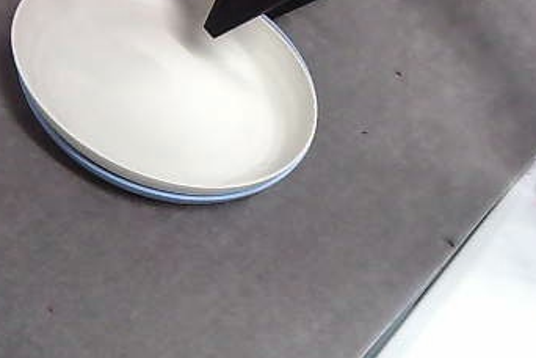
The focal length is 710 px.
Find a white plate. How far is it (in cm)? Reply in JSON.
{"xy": [181, 110], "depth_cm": 48.3}
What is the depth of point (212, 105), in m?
0.495
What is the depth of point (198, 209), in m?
0.461
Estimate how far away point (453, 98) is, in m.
0.593
